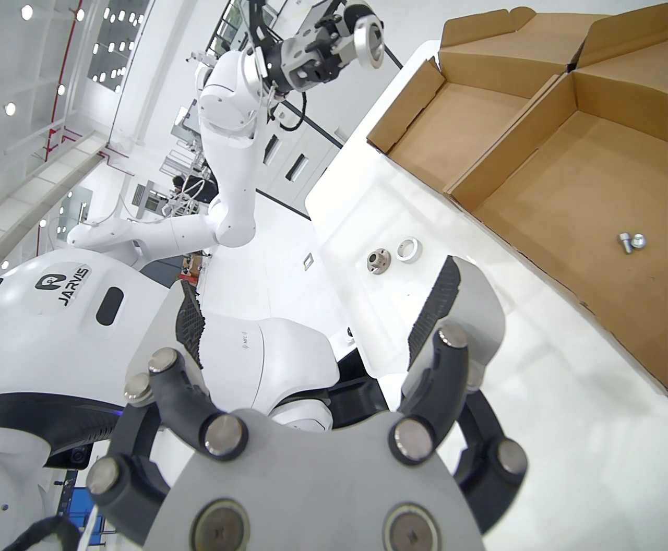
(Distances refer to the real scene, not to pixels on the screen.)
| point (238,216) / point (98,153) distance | 266.4 in |
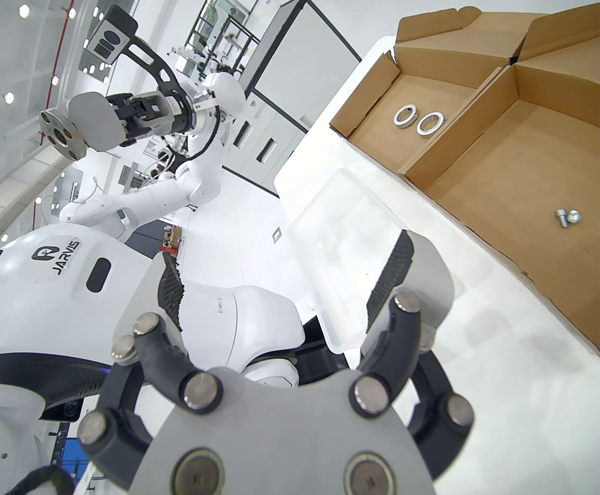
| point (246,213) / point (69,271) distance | 104.4 in |
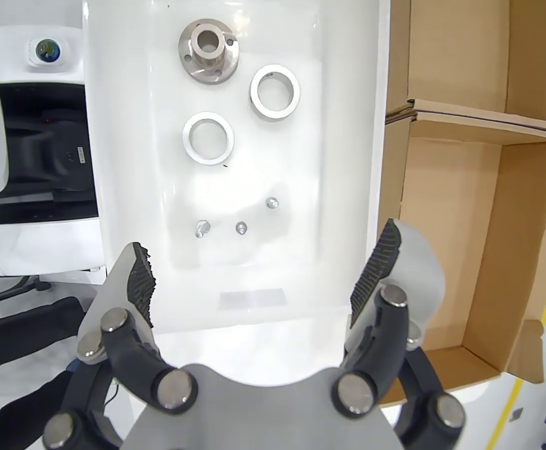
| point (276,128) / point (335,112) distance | 2.7 in |
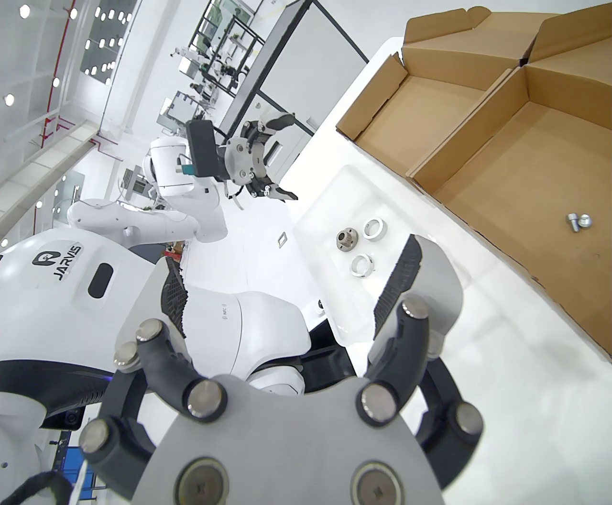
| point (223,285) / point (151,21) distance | 223.6 in |
